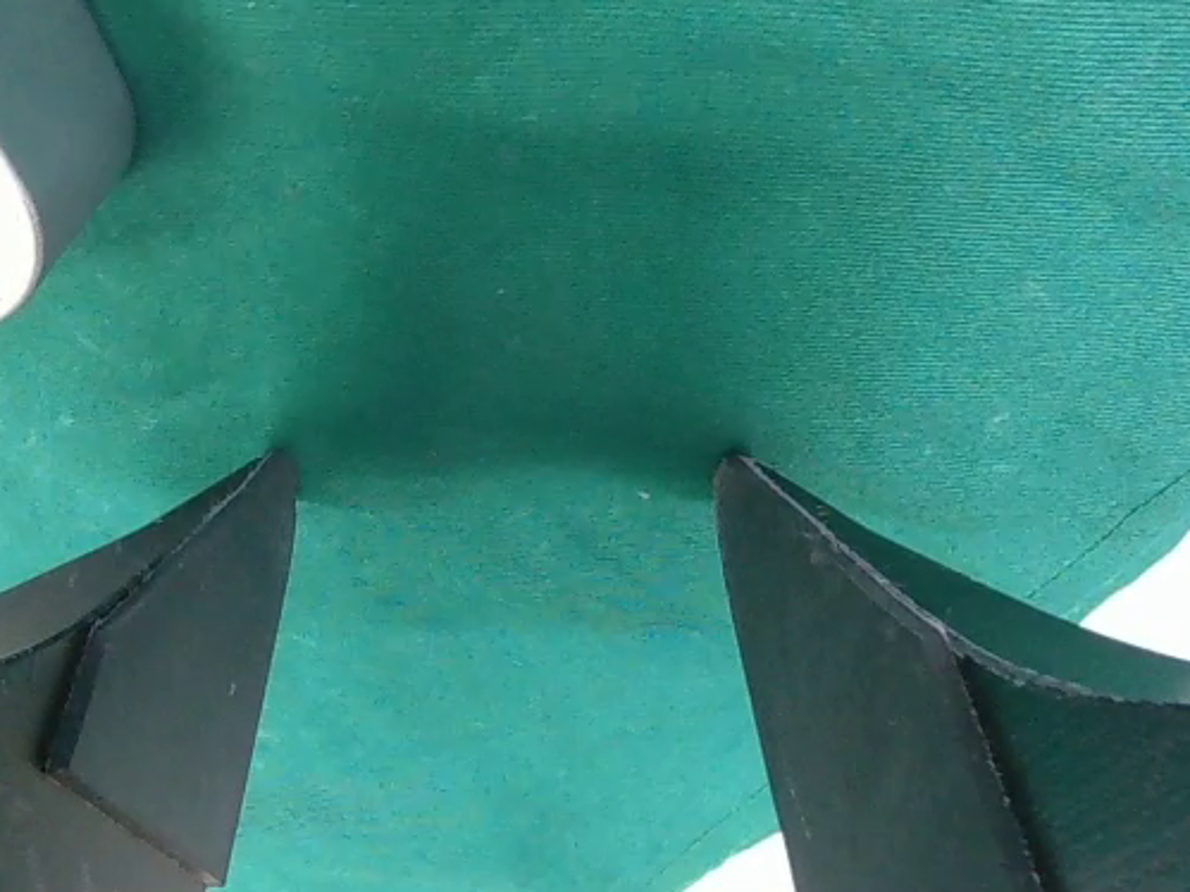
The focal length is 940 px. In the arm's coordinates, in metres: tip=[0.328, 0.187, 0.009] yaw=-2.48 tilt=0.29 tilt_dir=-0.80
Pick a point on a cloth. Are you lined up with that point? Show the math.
Cloth: pixel (618, 132)
Spot straight below the gripper: (503, 480)
Gap right in the picture: about 0.014 m
Gap up in the picture: about 0.059 m
Picture right, in the arm's axes = (cos(yaw), sin(yaw)) = (cos(-2.48), sin(-2.48)) = (-0.789, -0.614)
Picture up, in the arm's axes = (-sin(yaw), cos(yaw)) = (0.614, -0.789)
Move = gap right * picture right + gap up * picture up = 0.014 * (-0.789, -0.614) + 0.059 * (0.614, -0.789) = (0.025, -0.055) m
New position = tip + move = (0.328, 0.187) + (0.025, -0.055) = (0.353, 0.132) m
Distance to move = sqrt(0.025^2 + (-0.055)^2) = 0.060 m
Lined up (within 0.02 m)? 0.060 >= 0.02, so no
